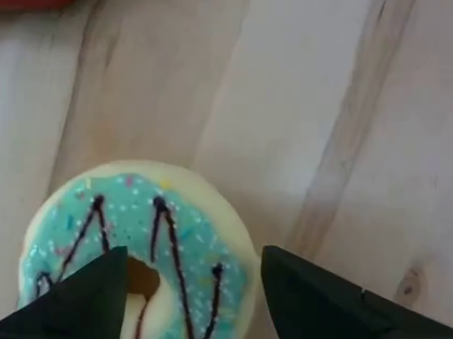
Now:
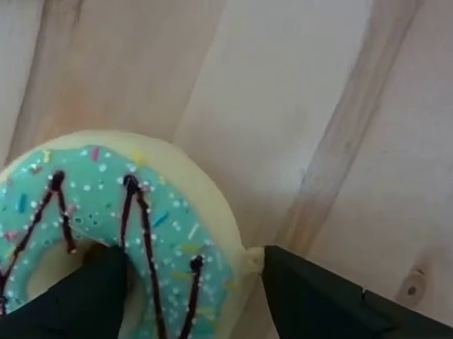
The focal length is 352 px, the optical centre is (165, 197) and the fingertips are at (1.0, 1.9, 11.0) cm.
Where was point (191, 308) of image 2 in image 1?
[214, 308]
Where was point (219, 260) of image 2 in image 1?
[236, 266]
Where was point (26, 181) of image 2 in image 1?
[72, 204]
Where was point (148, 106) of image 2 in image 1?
[169, 136]
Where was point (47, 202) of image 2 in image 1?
[89, 221]
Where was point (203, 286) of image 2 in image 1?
[223, 289]
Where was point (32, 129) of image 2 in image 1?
[71, 160]
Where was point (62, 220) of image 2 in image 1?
[101, 236]
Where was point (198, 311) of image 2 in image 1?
[219, 311]
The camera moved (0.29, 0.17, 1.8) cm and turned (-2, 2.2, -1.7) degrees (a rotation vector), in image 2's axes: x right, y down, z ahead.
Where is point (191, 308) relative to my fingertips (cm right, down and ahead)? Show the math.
Same point in image 1: (214, 308)
Lens distortion: small, but the shift is too small to rely on once the turn is undone
Estimated depth ~ 9.1 cm
Right of the camera = (x - centre x) * depth / focal length = (191 - 165) * 9.1 / 352 = 0.7 cm
Down from the camera = (y - centre y) * depth / focal length = (308 - 197) * 9.1 / 352 = 2.9 cm
From the fingertips = (right, down, depth) - fingertips = (0.7, 2.9, 9.1) - (1.0, 1.9, 11.0) = (-0.3, 1.0, -1.9) cm
Is that point where the fingertips would close? yes
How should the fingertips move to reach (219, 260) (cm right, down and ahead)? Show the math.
Same point in image 1: (236, 266)
Lens distortion: small
With the camera's turn undone = (236, 266) rotated by (2, -2.2, 1.7) degrees = (220, 255)
Parallax in y = 255 - 260 = -5 px, too small to triangulate
Estimated depth ~ 8.9 cm
Right of the camera = (x - centre x) * depth / focal length = (219 - 165) * 8.9 / 352 = 1.4 cm
Down from the camera = (y - centre y) * depth / focal length = (260 - 197) * 8.9 / 352 = 1.6 cm
From the fingertips = (right, down, depth) - fingertips = (1.4, 1.6, 8.9) - (1.0, 1.9, 11.0) = (0.4, -0.3, -2.1) cm
Is that point where the fingertips would close? yes
